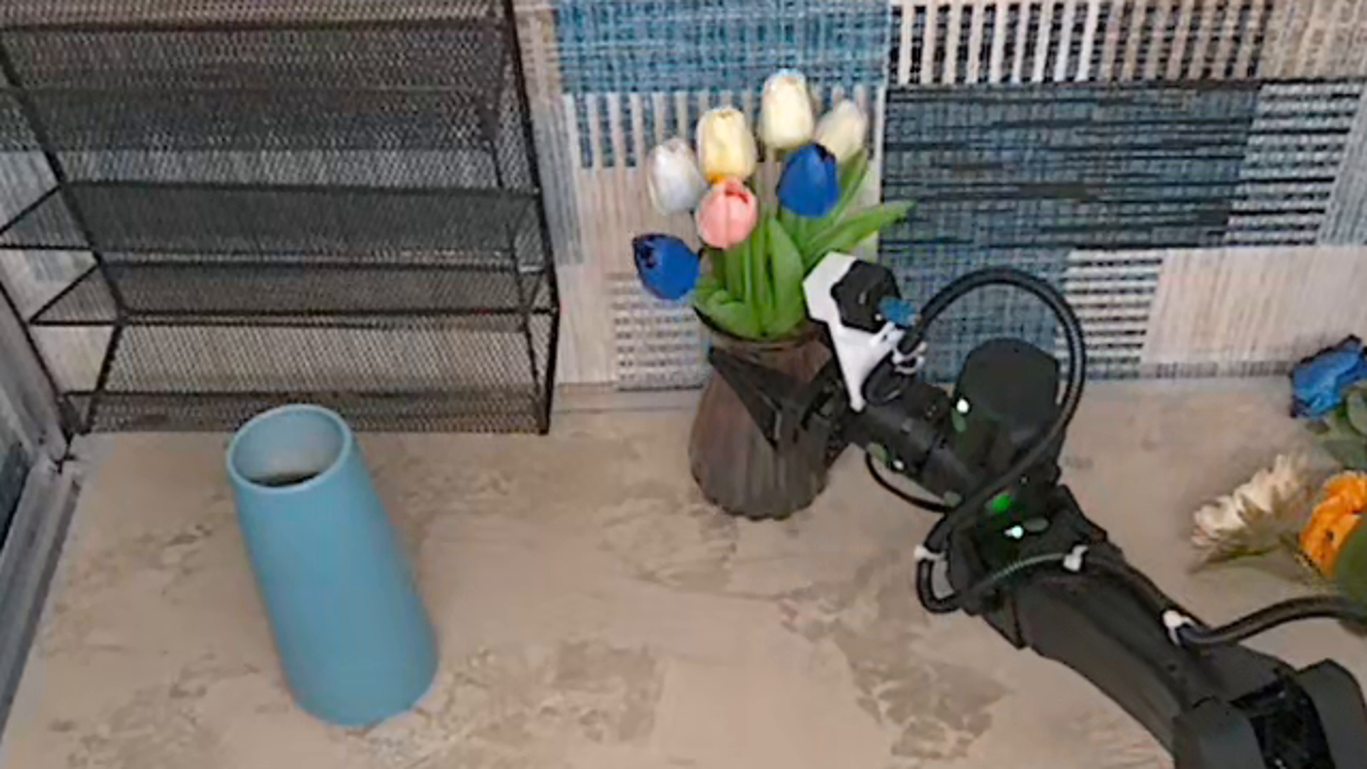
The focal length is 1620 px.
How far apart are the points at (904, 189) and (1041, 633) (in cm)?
38.3
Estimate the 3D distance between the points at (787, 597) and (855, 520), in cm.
7.8
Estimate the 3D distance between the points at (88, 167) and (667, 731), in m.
0.556
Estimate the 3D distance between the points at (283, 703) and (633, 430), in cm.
33.3
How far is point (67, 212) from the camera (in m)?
1.102
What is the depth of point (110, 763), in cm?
103.3
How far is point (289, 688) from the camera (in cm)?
105.3
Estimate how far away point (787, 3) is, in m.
1.037
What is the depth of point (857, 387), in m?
0.975
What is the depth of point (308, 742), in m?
1.046
